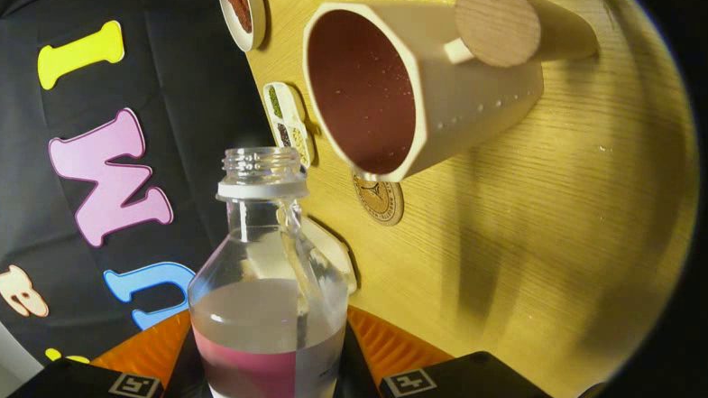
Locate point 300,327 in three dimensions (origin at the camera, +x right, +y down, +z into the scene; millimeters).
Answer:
(-15, 49, 90)

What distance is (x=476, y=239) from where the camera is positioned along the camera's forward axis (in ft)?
0.732

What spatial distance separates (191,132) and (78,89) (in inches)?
14.61

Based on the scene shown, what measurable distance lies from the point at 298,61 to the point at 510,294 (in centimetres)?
40.6

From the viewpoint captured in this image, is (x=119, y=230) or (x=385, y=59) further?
(x=119, y=230)

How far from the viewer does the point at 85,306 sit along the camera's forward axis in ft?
1.847

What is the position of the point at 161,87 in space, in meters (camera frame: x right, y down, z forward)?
(-0.465, -0.325, 0.577)

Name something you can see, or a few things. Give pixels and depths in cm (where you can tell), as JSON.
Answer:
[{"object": "wooden table", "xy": [547, 228]}, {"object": "bottle", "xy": [267, 300], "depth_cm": 8.9}, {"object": "tabletop", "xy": [501, 228], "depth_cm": 19.5}]

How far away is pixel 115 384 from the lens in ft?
0.160

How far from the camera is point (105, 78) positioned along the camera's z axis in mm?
500

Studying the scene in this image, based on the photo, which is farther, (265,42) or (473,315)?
(265,42)

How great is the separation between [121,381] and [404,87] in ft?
0.708

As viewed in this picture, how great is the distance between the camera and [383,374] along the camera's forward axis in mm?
85

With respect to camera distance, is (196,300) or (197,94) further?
(197,94)

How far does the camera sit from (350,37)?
0.432 feet

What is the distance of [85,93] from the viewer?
48.0cm

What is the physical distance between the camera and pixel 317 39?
0.425ft

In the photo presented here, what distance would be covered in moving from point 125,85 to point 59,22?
0.412 meters
